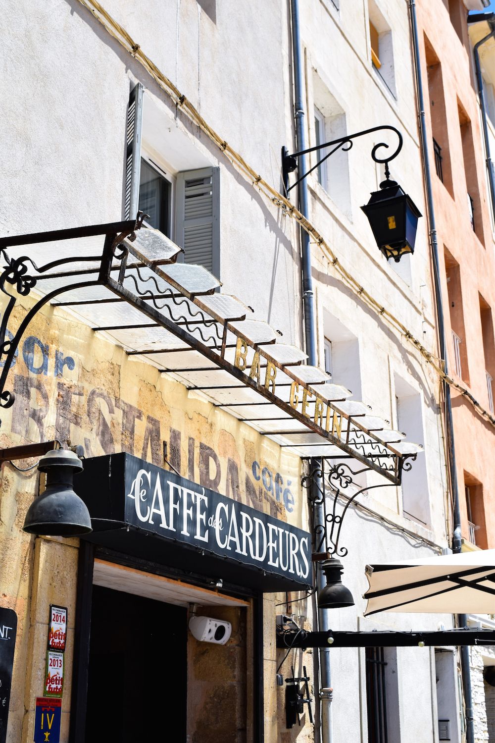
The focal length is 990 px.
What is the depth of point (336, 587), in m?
7.367
